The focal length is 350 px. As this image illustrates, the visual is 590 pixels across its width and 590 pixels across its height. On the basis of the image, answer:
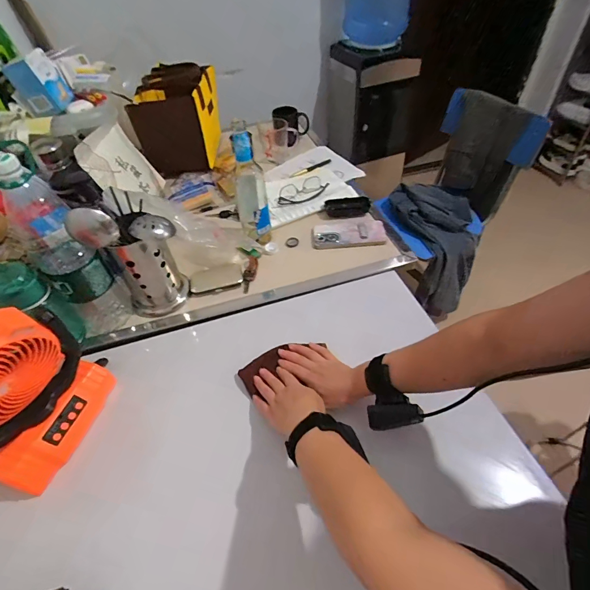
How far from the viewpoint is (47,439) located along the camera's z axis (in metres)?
0.501

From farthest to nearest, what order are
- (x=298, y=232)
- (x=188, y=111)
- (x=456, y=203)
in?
1. (x=456, y=203)
2. (x=188, y=111)
3. (x=298, y=232)

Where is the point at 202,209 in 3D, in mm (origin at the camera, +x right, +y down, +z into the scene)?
(-245, -228, 943)

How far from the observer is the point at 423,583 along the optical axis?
0.760 ft

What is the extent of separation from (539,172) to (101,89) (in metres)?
2.334

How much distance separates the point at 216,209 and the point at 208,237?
0.257 metres

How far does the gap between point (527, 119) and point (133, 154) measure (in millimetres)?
1170

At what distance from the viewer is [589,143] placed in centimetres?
208.5

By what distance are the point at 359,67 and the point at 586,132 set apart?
1.546m

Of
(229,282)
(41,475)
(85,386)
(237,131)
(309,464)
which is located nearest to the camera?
(309,464)

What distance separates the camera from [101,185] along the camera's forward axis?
775 millimetres

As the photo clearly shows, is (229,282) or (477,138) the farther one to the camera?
(477,138)

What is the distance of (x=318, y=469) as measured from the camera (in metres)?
0.359

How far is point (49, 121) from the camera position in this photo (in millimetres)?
789

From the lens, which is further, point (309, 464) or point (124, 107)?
point (124, 107)

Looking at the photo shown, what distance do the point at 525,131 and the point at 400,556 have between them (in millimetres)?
1295

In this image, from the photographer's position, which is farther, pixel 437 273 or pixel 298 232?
pixel 437 273

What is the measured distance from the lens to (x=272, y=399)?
0.537 m

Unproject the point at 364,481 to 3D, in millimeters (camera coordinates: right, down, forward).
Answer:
(66, 178, 338)

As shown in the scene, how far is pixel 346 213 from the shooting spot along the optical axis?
2.893ft

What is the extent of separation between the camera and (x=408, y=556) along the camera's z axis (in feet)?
0.815

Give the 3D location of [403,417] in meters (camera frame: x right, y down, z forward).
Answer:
(0.146, 0.165, 0.476)

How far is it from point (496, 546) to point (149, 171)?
1.055 metres
